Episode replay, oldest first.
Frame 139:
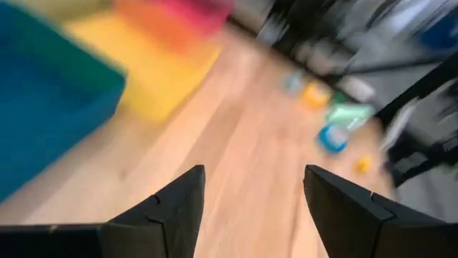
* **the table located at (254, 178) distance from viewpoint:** 14.4 inches
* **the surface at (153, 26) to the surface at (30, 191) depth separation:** 8.4 inches
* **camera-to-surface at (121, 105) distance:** 13.5 inches
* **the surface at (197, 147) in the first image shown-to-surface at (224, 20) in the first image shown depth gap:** 11.2 inches
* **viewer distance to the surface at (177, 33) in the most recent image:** 17.3 inches
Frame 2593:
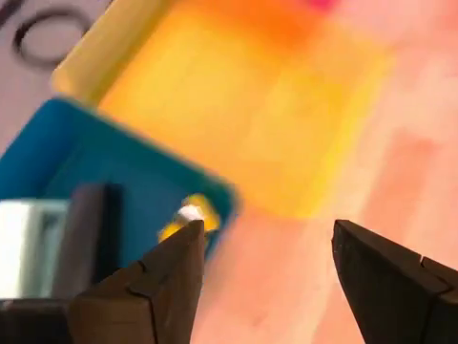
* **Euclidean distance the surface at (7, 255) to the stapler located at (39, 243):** 0.9 inches
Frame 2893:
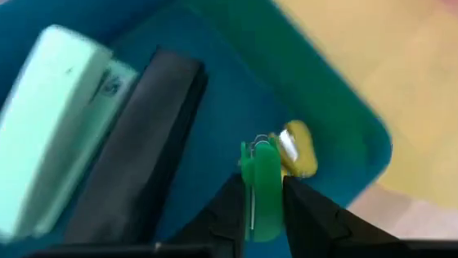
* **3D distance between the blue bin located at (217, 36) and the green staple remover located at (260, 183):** 5.9 inches
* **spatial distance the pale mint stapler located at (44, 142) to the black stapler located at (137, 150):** 1.9 inches
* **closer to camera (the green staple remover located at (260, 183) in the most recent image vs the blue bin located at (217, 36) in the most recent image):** the green staple remover
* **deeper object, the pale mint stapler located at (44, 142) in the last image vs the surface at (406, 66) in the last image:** the surface at (406, 66) in the last image
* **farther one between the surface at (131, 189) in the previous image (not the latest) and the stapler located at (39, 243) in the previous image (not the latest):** the surface at (131, 189) in the previous image (not the latest)
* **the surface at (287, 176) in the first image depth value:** 15.7 inches
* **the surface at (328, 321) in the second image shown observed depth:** 10.8 inches
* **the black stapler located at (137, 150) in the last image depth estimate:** 5.5 inches
